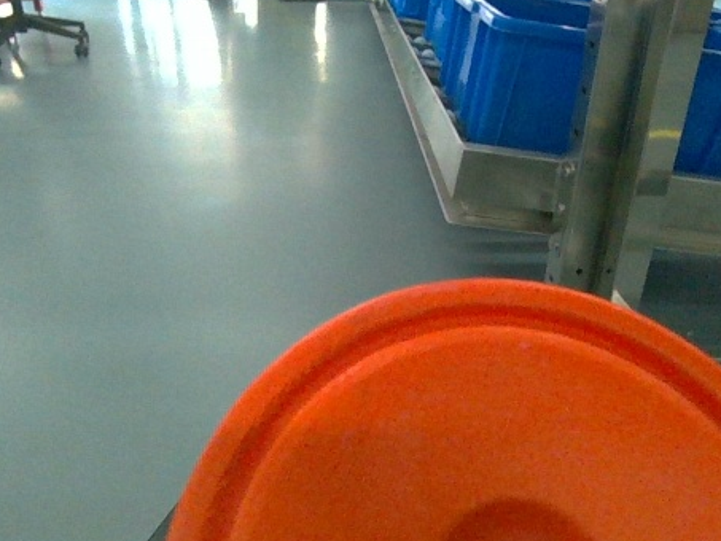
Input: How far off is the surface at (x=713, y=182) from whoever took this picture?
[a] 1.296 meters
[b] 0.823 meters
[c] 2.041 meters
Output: b
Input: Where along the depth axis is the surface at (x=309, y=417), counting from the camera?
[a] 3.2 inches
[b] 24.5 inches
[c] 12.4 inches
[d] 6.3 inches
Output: a
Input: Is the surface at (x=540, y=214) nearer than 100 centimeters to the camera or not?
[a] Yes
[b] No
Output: a
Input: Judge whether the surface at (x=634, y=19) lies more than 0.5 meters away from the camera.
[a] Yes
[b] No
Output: a
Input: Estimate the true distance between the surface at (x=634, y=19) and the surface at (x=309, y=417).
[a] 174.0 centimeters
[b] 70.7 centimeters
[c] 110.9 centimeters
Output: b
